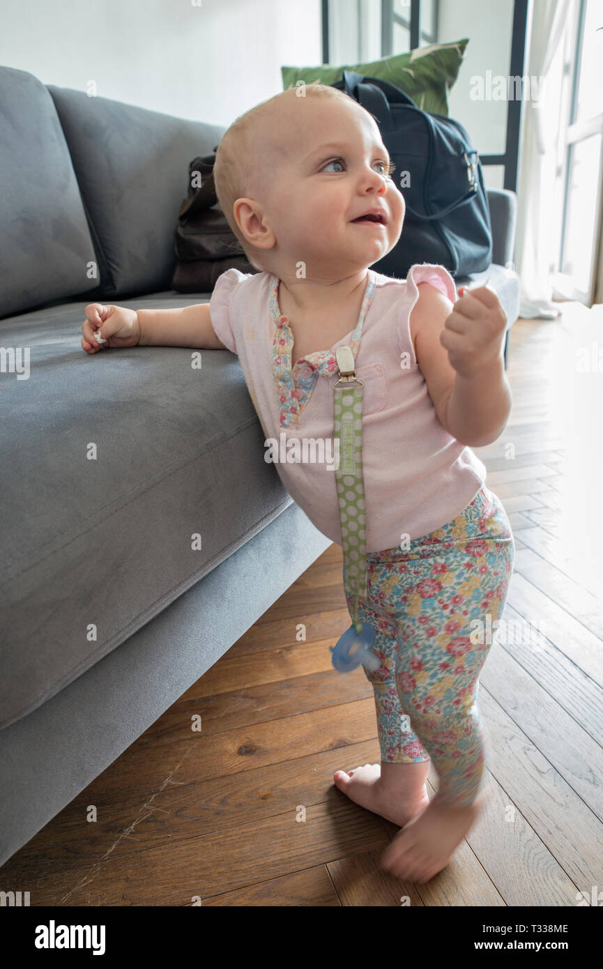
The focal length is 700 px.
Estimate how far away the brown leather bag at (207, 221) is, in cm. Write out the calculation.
Opposite edges: (215, 148), (255, 271)
True size ≈ 27.9 cm
Size in the image = √((255 − 215)² + (271 − 148)²) = 129 px
Distance = focal length × true size / size in the image = 700 × 27.9 / 129 = 151.4 cm
